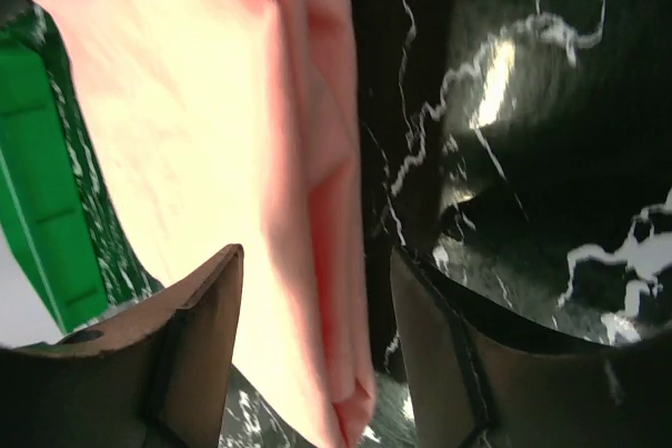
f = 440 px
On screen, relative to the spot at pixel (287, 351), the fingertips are higher.
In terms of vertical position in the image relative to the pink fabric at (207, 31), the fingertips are further down.
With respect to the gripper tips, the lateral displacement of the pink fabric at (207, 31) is 3.5 centimeters left.
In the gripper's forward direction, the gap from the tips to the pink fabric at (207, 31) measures 4.9 centimeters.
